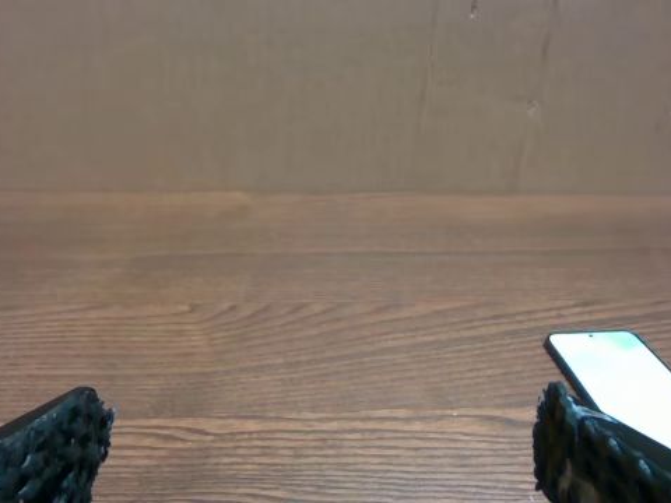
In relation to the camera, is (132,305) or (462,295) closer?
(132,305)

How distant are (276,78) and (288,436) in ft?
1.384

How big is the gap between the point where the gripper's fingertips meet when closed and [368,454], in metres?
0.201

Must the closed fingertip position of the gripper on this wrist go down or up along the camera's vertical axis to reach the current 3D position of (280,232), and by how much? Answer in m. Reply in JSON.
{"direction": "up", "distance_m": 0.055}

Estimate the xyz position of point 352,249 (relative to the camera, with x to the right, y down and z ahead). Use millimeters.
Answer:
(18, -2, 487)

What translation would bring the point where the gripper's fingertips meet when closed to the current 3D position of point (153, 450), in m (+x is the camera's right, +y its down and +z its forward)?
(-0.108, 0.087, 0.176)

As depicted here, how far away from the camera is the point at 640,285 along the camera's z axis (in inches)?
17.63

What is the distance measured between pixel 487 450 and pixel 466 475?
2.5 centimetres

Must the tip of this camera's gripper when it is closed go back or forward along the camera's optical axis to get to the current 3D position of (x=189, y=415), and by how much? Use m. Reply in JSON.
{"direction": "forward", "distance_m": 0.198}

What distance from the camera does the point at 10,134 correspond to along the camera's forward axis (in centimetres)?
55.6

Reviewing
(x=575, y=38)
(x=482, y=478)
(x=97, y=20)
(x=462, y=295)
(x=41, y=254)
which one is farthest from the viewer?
(x=575, y=38)

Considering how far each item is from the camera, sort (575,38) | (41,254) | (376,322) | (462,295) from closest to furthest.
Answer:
1. (376,322)
2. (462,295)
3. (41,254)
4. (575,38)

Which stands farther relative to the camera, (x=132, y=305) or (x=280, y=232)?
(x=280, y=232)

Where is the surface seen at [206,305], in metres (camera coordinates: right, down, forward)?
(-0.113, 0.047, 0.395)

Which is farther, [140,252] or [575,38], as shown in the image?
[575,38]

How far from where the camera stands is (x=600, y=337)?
1.197ft

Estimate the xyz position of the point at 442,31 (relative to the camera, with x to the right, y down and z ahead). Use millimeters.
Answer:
(126, -260, 537)

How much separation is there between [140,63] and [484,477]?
54.3 cm

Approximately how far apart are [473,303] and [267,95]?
1.145 ft

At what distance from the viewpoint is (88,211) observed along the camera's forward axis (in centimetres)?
54.5

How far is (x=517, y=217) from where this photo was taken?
0.570 meters

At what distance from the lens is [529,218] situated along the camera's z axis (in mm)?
567

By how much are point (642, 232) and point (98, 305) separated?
23.60 inches

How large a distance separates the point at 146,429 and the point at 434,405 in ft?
0.619

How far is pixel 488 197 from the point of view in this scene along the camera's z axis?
62.0 cm

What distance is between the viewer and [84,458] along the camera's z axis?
0.088 m

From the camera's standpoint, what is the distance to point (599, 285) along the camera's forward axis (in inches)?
17.51
